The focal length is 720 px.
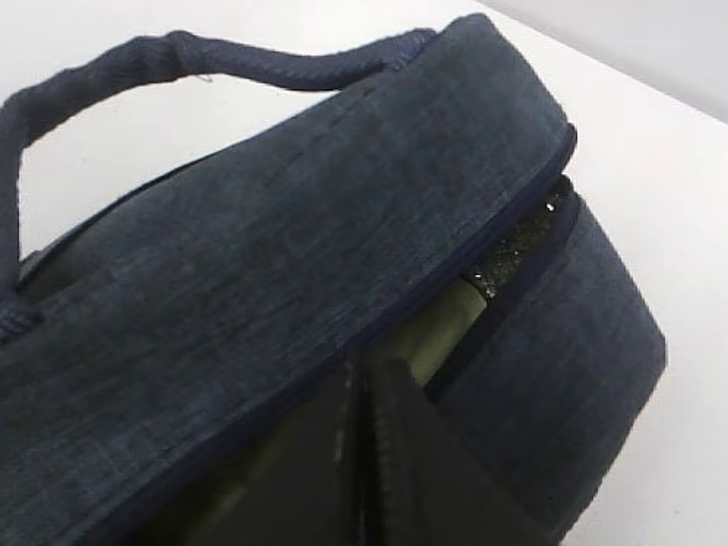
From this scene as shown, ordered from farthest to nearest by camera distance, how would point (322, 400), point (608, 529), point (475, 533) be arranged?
point (608, 529) → point (322, 400) → point (475, 533)

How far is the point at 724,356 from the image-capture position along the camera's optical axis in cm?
37.4

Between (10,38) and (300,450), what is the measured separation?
419 mm

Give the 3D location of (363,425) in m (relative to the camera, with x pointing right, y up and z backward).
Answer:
(0.000, -0.021, -0.100)

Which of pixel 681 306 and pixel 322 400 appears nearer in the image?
pixel 322 400

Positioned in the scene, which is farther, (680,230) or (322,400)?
(680,230)

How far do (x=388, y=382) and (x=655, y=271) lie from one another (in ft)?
1.066

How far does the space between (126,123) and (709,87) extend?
358 mm

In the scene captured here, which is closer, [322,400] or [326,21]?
[322,400]

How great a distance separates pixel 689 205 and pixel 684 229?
16mm

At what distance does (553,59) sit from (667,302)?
0.168 metres

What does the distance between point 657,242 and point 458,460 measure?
1.146 feet

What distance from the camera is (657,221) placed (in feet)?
1.326

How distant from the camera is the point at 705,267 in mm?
395

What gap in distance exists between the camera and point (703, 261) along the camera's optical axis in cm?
39.6

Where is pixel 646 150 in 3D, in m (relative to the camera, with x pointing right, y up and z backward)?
(0.168, 0.073, -0.424)

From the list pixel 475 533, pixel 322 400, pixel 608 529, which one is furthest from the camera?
pixel 608 529

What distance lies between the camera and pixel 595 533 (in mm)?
333

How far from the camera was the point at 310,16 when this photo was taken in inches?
17.66

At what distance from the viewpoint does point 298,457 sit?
0.087 meters

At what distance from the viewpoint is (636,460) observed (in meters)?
0.349

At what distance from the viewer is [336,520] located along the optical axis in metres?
0.075

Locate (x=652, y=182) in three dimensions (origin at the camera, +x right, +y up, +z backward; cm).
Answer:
(16.7, 5.3, -41.5)
